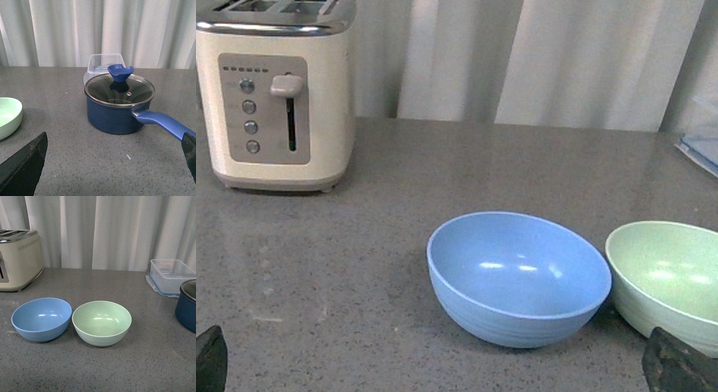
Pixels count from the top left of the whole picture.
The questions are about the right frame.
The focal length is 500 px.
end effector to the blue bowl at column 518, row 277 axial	26.6 cm
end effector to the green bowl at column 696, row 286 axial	26.0 cm
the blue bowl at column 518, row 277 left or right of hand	right
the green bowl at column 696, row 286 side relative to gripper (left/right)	right
